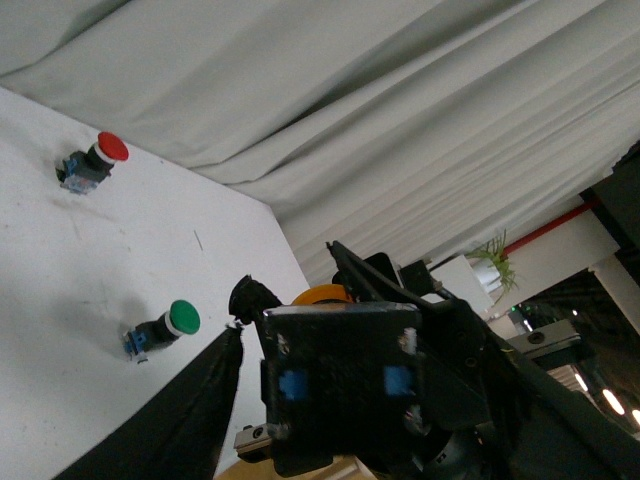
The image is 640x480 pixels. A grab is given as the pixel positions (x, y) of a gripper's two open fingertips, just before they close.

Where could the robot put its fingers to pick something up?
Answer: [[76, 138], [117, 180]]

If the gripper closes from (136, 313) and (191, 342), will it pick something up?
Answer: Yes

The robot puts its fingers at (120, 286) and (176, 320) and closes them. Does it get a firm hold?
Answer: No

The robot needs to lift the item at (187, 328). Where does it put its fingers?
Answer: [[150, 304], [180, 353]]

